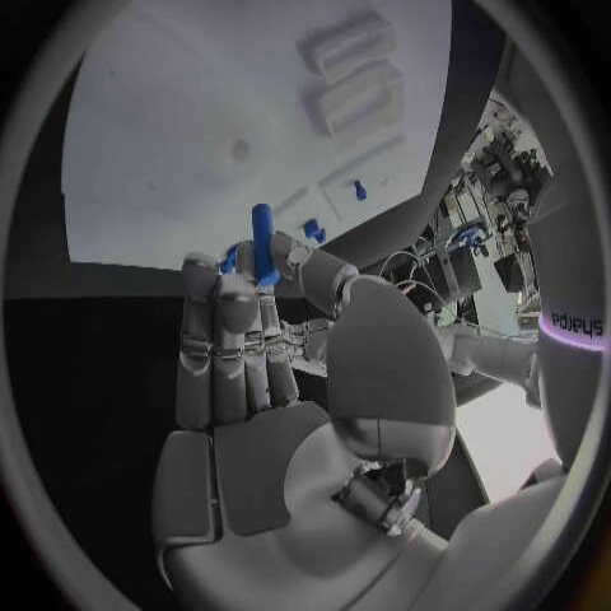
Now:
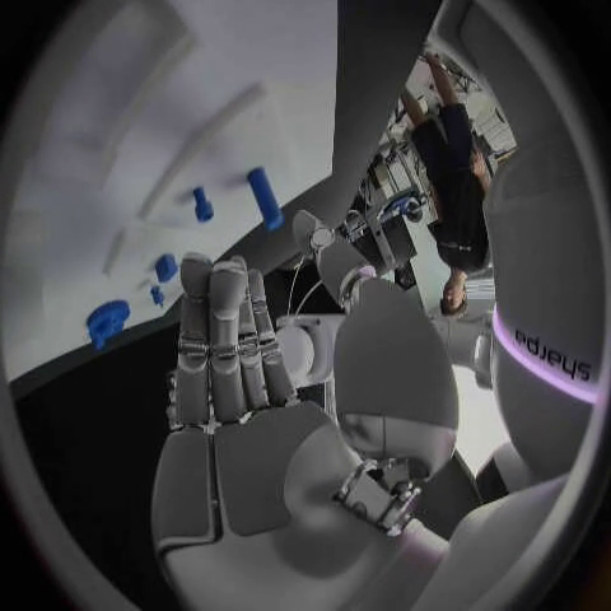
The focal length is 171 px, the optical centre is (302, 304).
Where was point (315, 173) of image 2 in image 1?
[411, 192]
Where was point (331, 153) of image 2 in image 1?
[424, 179]
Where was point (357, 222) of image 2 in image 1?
[424, 247]
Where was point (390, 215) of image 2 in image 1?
[456, 245]
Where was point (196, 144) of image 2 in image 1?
[368, 156]
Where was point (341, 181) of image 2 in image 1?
[425, 201]
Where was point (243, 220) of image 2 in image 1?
[360, 215]
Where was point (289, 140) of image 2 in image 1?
[405, 167]
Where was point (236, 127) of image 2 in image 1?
[387, 154]
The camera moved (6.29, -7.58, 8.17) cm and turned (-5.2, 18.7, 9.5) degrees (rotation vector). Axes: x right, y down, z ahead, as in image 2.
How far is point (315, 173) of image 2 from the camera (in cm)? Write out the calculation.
In image 1: (411, 192)
Lens distortion: too large to triangulate
Estimated depth ~ 19.6 cm
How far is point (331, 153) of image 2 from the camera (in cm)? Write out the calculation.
In image 1: (424, 179)
Lens distortion: too large to triangulate
Estimated depth ~ 16.9 cm
